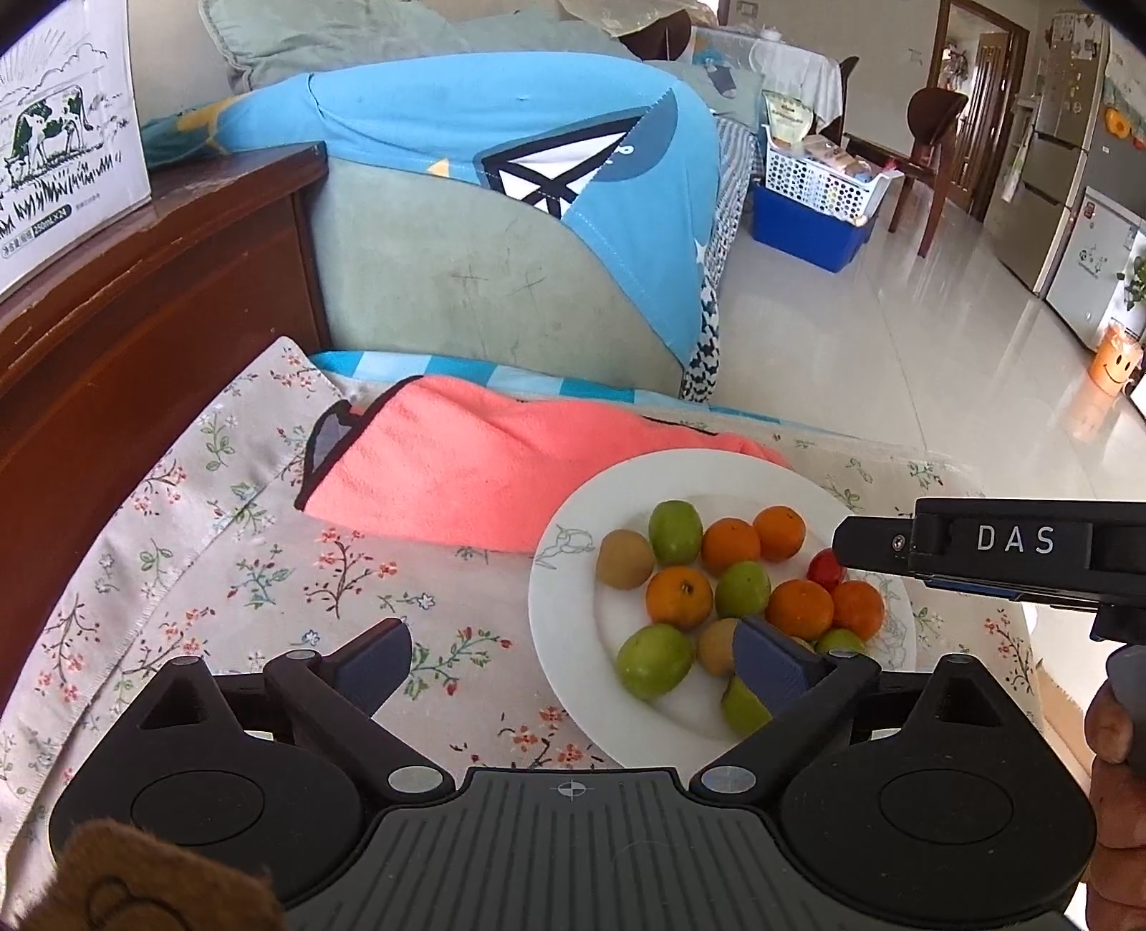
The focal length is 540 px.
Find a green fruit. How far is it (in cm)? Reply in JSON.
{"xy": [654, 661], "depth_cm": 21.3}
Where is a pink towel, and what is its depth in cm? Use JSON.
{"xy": [448, 460], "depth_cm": 29.6}
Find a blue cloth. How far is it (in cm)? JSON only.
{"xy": [618, 147], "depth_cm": 28.2}
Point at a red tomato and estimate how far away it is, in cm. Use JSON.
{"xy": [821, 576], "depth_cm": 25.9}
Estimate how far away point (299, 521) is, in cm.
29.2
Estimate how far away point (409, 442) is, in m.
0.297
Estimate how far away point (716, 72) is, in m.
1.306
